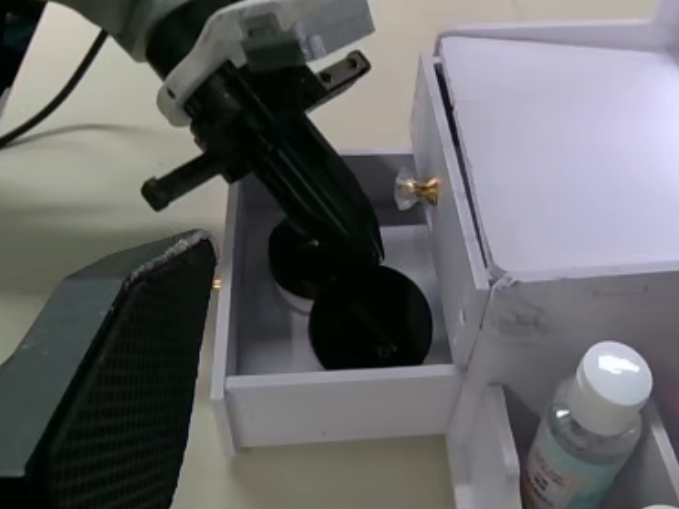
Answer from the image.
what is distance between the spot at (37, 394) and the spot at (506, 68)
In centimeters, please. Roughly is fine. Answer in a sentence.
They're about 28 cm apart.

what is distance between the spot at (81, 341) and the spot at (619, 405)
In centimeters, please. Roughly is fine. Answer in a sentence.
They're about 18 cm apart.

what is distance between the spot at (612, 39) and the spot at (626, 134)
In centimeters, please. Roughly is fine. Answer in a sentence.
They're about 7 cm apart.

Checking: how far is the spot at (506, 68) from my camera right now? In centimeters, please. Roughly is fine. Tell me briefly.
31 cm or so.

